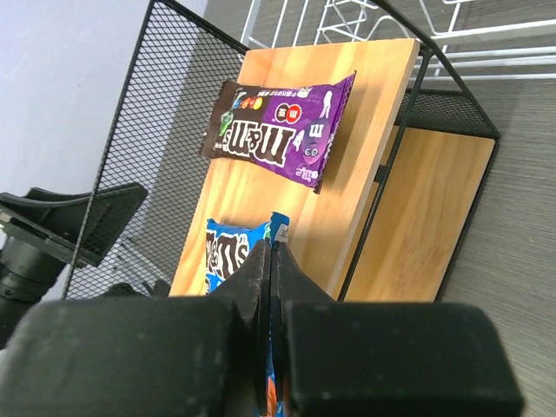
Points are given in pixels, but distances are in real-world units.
- Distance from the point at <215, 110> to the point at <212, 173>? Answer in a sentence.
- The segment joining the point at <212, 173> and the point at <215, 110> has a length of 0.050 meters.
- Estimate depth: the point at <185, 109>. Answer in a sentence.
- The camera's distance to the point at <185, 109> comes out to 0.686 meters.
- Can you tell how far the point at <147, 261> is from the camera? Answer in a sentence.
- In camera coordinates, the point at <147, 261> has a depth of 0.690 meters.
